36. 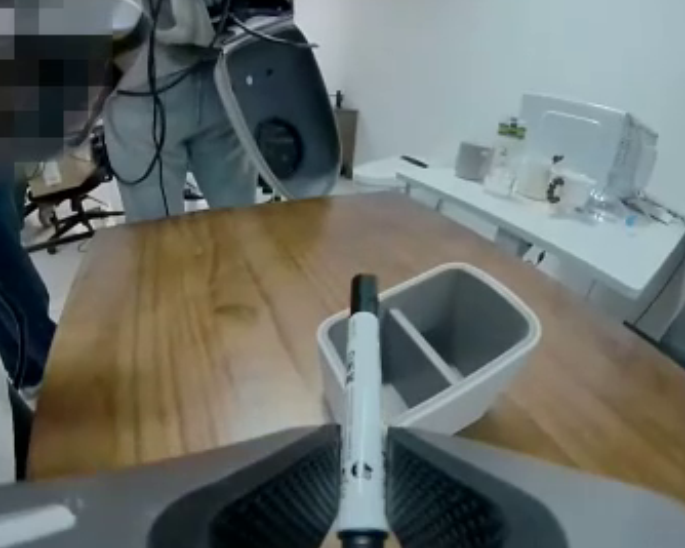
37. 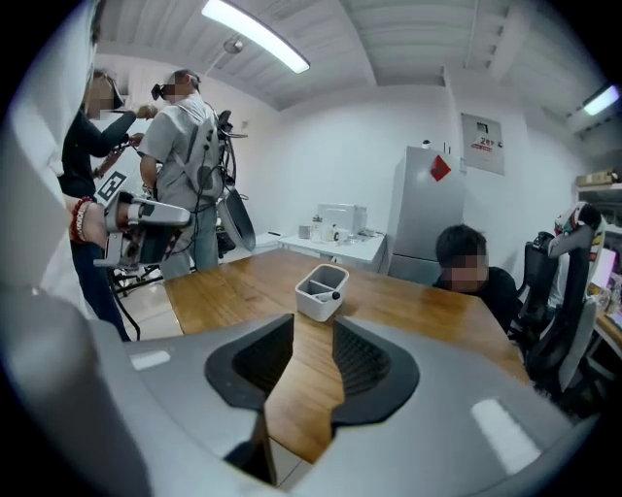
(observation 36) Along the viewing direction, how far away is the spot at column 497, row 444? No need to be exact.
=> 19 centimetres
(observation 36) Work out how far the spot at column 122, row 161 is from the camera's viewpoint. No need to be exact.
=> 64 centimetres
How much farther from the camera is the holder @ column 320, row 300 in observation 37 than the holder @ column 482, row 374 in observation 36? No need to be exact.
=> 14 centimetres
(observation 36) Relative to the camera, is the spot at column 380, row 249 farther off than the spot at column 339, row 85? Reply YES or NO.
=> NO
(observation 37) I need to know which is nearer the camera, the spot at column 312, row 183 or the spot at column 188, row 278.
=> the spot at column 188, row 278
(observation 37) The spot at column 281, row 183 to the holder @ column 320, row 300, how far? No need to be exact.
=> 238 centimetres
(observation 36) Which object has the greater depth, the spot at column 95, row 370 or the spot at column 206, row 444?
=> the spot at column 95, row 370
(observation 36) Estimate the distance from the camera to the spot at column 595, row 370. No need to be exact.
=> 25 centimetres
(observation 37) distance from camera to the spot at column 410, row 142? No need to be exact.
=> 125 centimetres
